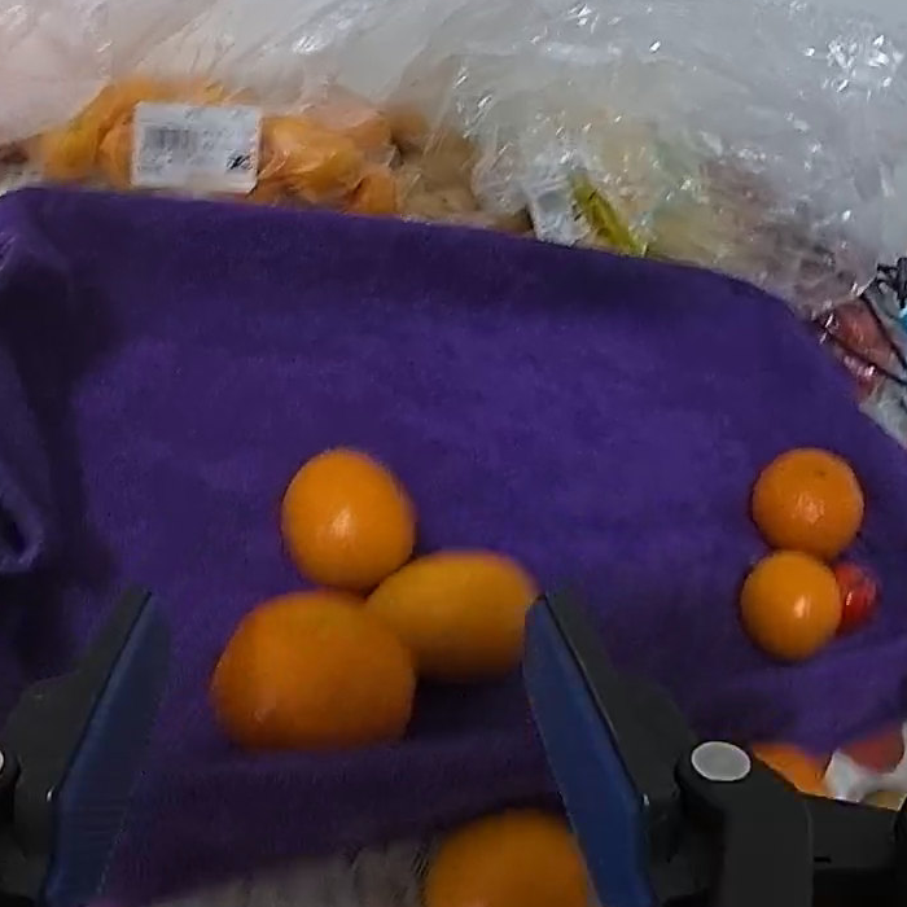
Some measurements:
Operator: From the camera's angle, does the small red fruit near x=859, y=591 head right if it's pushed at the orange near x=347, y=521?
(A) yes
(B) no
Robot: (B) no
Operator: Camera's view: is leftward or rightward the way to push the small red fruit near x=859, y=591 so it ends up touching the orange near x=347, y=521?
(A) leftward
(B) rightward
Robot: (A) leftward
